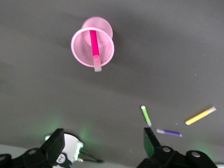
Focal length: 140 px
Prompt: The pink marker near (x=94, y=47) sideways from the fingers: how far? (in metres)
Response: 0.032 left

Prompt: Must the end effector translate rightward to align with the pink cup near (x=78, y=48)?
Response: Nope

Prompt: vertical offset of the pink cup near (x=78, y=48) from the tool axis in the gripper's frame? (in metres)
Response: 0.133 up

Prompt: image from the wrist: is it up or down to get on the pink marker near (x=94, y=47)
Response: up

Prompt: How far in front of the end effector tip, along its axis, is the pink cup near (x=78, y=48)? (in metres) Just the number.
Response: 0.160

